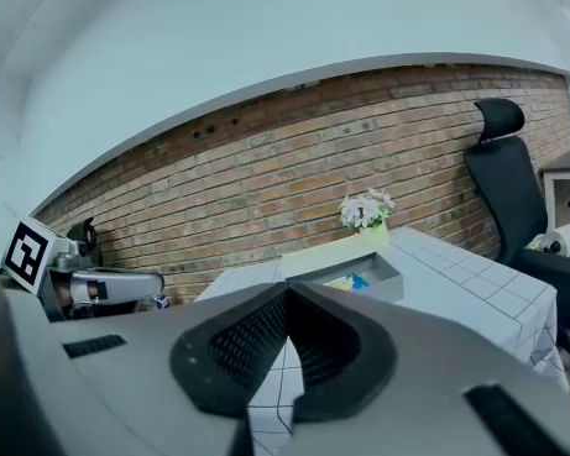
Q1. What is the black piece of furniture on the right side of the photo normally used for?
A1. Sitting on

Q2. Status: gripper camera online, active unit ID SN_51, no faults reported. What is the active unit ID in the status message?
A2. The active unit ID is SN_51.

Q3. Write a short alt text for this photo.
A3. Robot gripper facing a table by a brick wall

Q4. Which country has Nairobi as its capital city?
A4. Nairobi is the capital of Kenya.

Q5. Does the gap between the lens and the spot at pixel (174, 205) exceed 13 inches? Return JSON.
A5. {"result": true}

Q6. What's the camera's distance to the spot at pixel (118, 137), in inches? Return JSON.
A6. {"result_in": 25.4}

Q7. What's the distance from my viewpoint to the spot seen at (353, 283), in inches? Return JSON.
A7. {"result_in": 16.5}

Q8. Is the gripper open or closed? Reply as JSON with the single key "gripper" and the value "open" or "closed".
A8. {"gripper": "closed"}

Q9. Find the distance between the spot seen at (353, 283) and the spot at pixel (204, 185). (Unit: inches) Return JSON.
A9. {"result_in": 28.1}

